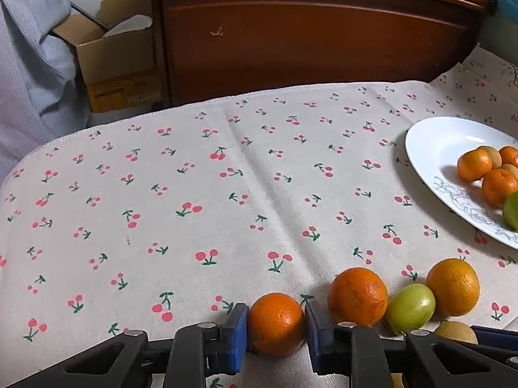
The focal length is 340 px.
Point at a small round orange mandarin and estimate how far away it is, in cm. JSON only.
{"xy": [276, 323], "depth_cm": 13.5}
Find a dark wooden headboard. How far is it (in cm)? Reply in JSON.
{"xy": [315, 33], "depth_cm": 35.9}
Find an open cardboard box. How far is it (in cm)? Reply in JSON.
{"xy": [114, 51], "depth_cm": 41.2}
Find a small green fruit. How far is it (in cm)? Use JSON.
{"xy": [410, 309], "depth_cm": 15.9}
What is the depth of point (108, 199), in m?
0.229
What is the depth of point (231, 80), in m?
0.384
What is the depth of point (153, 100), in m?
0.500
